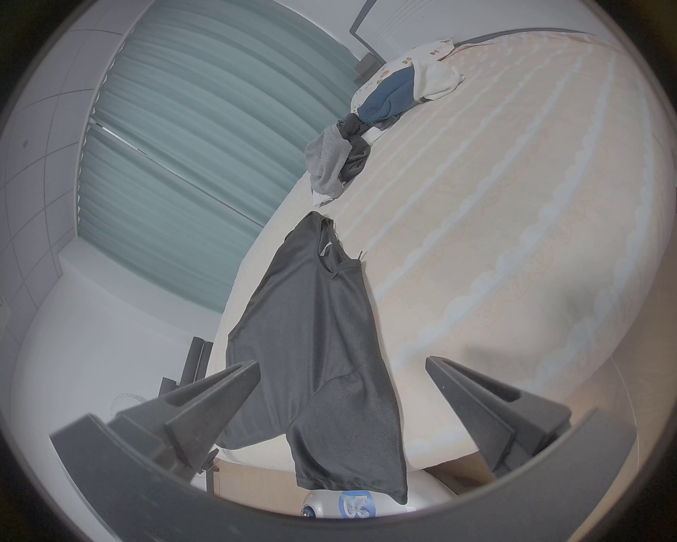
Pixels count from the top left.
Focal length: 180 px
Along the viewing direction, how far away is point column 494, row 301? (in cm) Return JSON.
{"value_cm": 10.8}
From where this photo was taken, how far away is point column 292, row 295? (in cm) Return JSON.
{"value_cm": 36.5}
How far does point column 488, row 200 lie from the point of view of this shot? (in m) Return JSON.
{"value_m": 0.142}
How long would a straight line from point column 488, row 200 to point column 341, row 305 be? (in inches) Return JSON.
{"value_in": 8.0}
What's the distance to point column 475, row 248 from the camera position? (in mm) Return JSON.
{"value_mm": 137}
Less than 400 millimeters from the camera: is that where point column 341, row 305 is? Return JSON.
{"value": true}
